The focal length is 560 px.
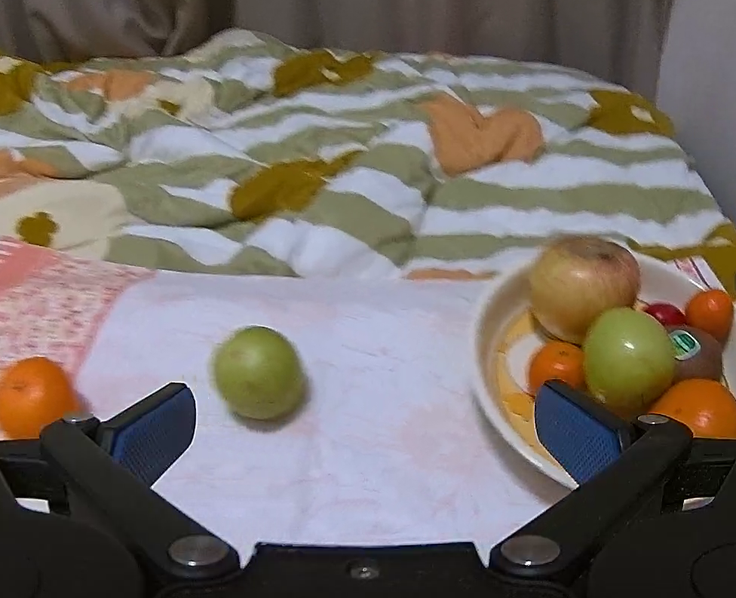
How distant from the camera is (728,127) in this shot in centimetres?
93.6

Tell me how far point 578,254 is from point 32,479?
1.025 feet

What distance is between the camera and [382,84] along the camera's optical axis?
1085 mm

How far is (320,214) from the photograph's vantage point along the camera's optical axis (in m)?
0.698

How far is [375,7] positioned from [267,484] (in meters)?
1.316

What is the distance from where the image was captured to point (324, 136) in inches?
36.33

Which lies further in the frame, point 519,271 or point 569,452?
point 519,271

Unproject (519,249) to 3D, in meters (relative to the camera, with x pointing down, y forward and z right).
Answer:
(-0.062, 0.696, 0.192)

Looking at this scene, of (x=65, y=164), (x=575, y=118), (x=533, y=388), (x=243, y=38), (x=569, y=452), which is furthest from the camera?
(x=243, y=38)

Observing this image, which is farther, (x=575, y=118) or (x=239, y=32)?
(x=239, y=32)

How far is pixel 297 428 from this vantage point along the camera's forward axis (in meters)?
0.320

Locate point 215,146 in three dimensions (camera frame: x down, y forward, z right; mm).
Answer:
(-249, 885, -253)

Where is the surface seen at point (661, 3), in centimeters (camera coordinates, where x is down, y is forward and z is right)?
(-70.1, 109.0, 71.5)

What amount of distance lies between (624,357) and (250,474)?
8.31 inches

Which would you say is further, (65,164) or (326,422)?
(65,164)

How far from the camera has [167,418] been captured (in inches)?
5.00

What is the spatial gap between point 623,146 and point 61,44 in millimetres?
1368

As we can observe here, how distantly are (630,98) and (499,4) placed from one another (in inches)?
17.68

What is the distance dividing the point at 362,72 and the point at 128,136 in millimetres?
517

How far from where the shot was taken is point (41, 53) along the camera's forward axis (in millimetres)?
1233

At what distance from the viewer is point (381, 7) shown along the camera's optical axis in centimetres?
130.2

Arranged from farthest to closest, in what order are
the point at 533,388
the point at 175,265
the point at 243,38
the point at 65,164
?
the point at 243,38 > the point at 65,164 > the point at 175,265 > the point at 533,388

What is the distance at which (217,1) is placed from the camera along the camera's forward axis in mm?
1249
